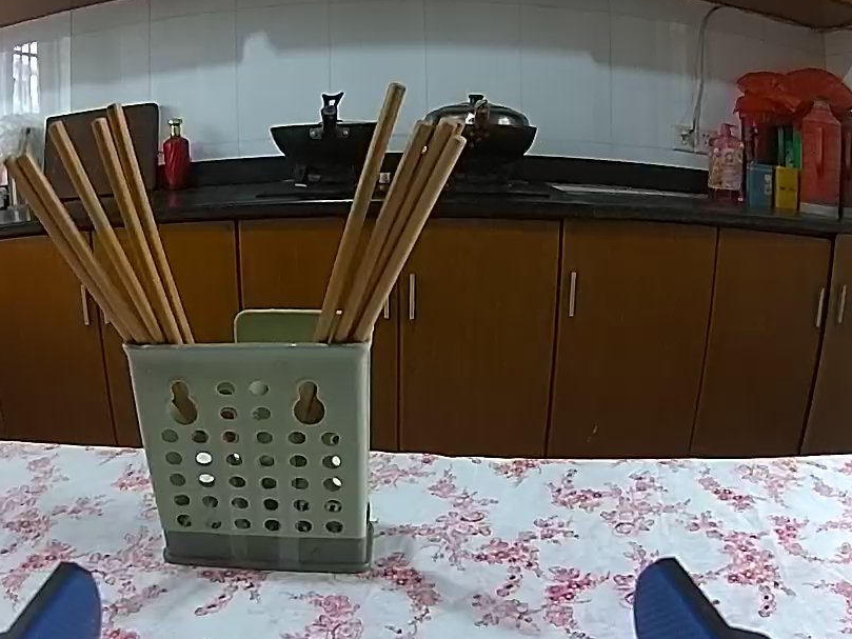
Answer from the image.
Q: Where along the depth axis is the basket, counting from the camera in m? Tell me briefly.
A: Relative to the camera, the basket sits at a depth of 0.345 m.
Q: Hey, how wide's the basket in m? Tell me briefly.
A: Width-wise, the basket comes in at 0.128 m.
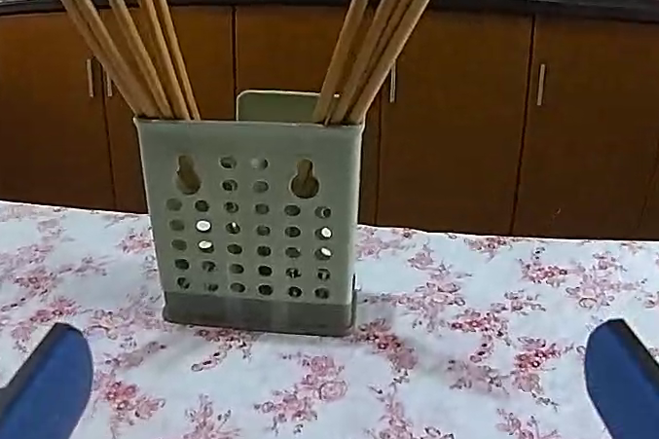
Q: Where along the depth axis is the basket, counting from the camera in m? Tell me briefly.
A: Relative to the camera, the basket sits at a depth of 0.346 m.
